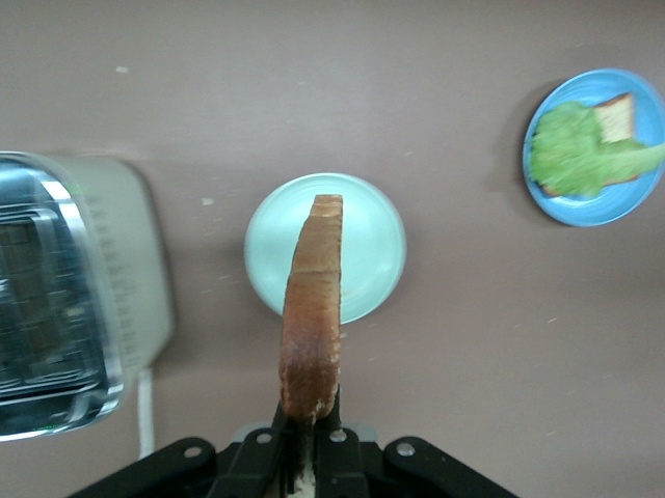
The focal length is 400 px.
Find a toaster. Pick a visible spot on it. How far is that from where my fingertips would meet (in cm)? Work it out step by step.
Where the fingertips would meet: pixel (310, 405), depth ≈ 16.4 cm
Toaster: pixel (62, 311), depth ≈ 34.1 cm
Forward = object depth - fingertip depth = 34.1 - 16.4 = 17.7 cm
Right of the fingertips ≈ -22.3 cm
Down from the fingertips ≈ -1.2 cm
Straight-line distance = √(forward² + right² + down²) = √(17.7² + (-22.3)² + (-1.2)²) = 28.5 cm
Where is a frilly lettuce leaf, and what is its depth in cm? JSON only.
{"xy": [577, 150], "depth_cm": 50.4}
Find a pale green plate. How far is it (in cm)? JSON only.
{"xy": [372, 247], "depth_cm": 53.2}
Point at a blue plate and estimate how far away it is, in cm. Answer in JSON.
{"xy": [589, 211], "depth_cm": 55.0}
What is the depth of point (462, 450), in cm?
62.3
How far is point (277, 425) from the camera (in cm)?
12.6
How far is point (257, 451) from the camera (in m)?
0.110
